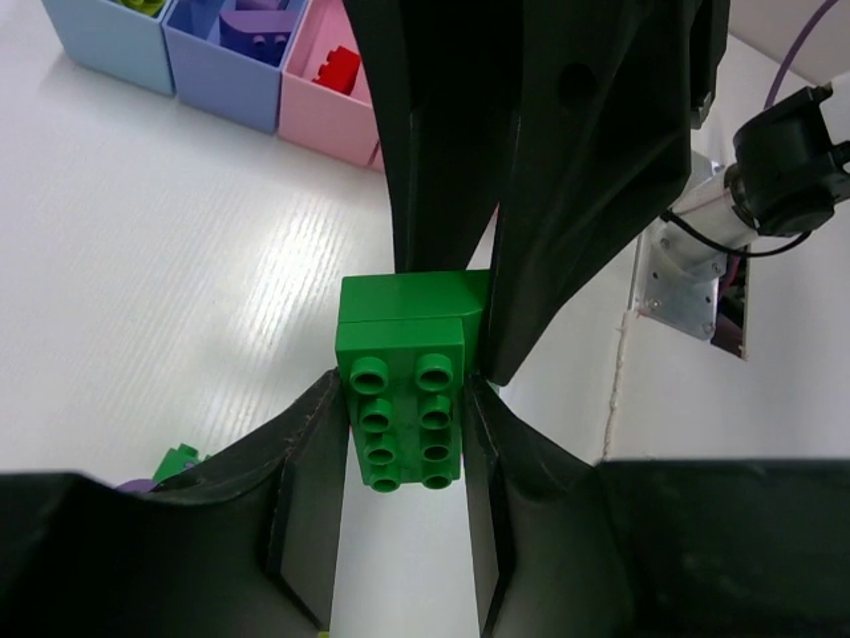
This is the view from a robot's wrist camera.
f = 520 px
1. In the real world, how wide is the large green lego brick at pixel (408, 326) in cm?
3.1cm
